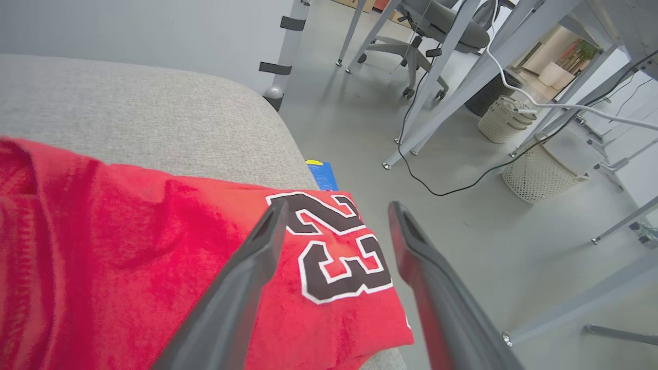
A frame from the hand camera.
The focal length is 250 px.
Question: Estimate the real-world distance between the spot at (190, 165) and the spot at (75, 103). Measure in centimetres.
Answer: I'd say 12.1 cm.

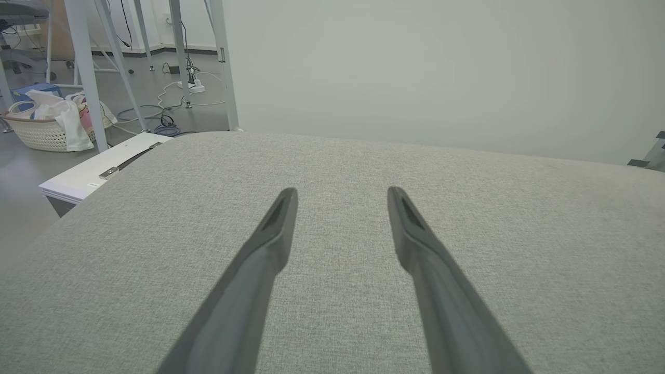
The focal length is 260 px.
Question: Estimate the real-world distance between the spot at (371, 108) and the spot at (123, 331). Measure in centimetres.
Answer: I'd say 63.2 cm.

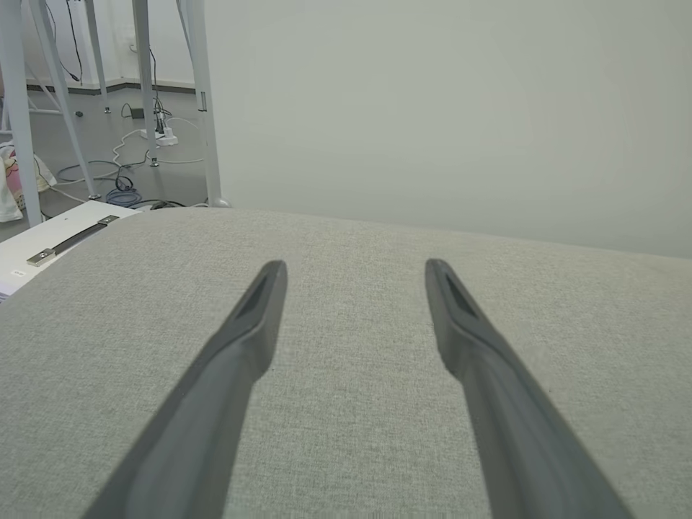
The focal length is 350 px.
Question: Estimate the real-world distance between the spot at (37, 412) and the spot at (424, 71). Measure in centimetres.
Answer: I'd say 62.5 cm.

